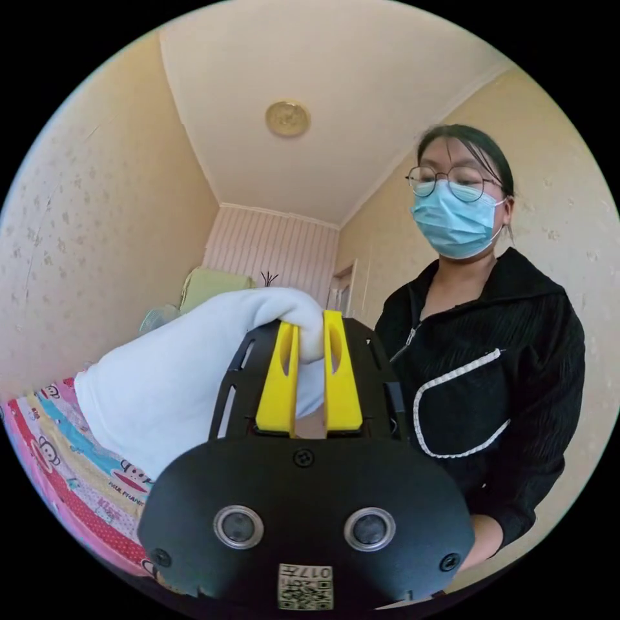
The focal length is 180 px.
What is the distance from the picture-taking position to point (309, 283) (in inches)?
113.03

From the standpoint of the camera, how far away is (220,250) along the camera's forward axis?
252.4 centimetres

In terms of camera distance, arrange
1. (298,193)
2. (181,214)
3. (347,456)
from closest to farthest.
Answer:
(347,456)
(181,214)
(298,193)

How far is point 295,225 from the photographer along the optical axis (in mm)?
2841

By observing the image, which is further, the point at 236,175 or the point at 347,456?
the point at 236,175

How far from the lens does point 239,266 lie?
8.502 feet

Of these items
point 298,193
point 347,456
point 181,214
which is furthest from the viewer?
point 298,193

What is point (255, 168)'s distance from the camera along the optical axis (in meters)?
1.698

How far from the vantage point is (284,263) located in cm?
277.6

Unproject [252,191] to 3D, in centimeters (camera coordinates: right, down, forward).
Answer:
(-86.2, -177.3, 215.2)

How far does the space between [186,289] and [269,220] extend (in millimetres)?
1684

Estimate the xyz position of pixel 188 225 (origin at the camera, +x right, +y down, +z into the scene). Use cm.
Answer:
(-154.8, -112.4, 178.4)

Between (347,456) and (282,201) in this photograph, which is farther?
(282,201)

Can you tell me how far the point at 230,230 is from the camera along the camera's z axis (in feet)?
8.411

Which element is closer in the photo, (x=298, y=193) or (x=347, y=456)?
(x=347, y=456)

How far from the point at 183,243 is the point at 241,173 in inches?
44.56

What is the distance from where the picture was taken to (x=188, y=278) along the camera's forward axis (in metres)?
2.109

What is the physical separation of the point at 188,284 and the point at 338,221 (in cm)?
250.5

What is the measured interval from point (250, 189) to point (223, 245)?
0.953m

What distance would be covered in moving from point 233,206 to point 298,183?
4.218 ft

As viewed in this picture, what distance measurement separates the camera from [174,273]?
5.883 ft

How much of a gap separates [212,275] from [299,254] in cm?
138.6

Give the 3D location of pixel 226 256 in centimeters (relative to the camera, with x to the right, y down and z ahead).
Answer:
(-133.6, -92.0, 254.6)
